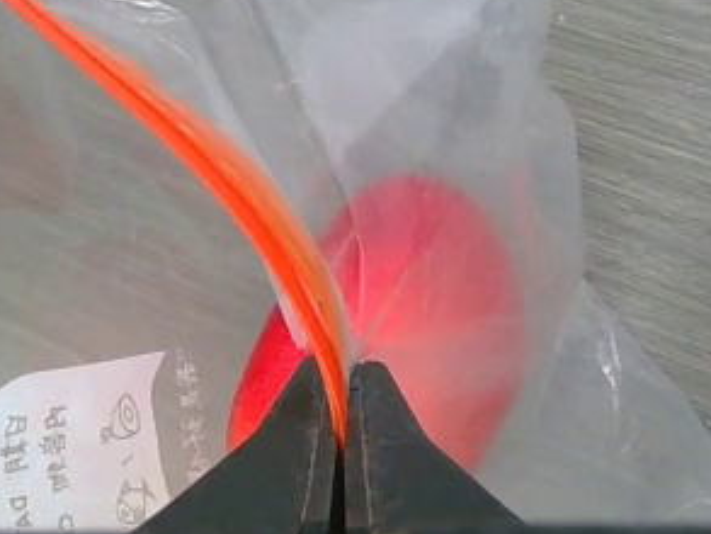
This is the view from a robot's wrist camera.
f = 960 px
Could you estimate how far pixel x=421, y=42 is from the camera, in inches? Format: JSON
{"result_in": 15.4}
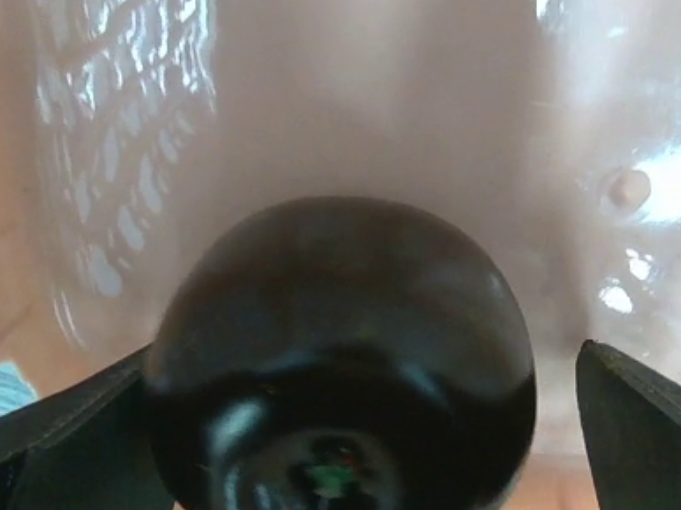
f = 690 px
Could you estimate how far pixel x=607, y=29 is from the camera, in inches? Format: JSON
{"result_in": 4.5}
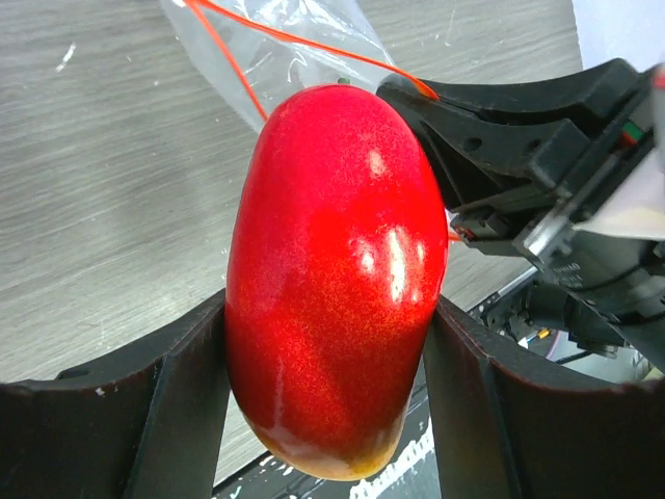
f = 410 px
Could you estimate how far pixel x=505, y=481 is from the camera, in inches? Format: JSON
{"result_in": 2.9}
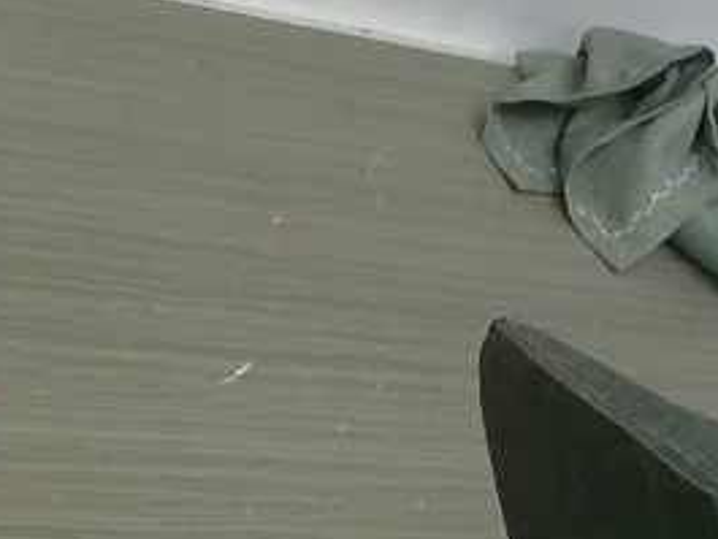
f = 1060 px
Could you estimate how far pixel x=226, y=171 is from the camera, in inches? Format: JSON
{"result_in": 26.1}
